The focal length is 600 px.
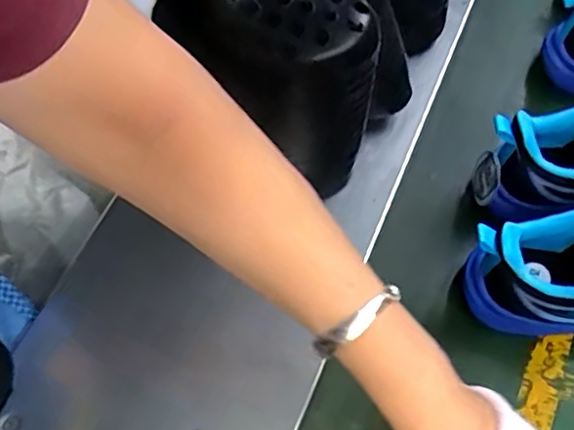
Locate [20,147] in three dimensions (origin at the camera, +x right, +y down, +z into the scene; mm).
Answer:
(-290, -74, 714)

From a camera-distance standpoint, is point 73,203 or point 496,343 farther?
point 73,203

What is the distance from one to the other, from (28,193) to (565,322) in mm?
576

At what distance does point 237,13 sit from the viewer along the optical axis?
40.6 centimetres

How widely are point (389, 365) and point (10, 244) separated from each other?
576 mm

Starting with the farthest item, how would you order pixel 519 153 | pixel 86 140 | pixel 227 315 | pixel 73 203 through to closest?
pixel 73 203 > pixel 227 315 > pixel 519 153 > pixel 86 140

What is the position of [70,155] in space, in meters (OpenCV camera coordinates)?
(-0.099, -0.028, 0.296)

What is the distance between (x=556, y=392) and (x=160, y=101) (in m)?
0.40

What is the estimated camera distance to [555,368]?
19.07 inches

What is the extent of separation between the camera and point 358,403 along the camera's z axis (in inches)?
19.15

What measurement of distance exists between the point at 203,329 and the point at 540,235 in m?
0.30

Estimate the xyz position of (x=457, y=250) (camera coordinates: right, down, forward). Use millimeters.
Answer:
(167, 35, 572)

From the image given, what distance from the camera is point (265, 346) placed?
0.53 metres

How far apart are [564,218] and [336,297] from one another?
0.802ft

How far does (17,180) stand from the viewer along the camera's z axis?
709 mm

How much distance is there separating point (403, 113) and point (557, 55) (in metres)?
0.17

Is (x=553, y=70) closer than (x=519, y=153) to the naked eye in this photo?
No

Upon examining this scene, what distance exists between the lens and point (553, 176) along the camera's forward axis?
0.47 m

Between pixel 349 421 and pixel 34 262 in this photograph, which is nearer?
pixel 349 421

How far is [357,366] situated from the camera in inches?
11.97

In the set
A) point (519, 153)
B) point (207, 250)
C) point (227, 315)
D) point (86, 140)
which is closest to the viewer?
point (86, 140)

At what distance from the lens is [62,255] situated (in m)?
0.78

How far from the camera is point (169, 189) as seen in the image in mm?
293
